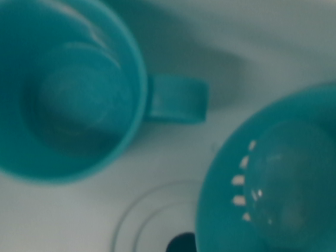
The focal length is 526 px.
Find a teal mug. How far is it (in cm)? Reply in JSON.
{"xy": [46, 84], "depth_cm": 19.2}
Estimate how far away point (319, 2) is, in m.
0.137
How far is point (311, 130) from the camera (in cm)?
16.8
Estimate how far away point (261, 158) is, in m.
0.166
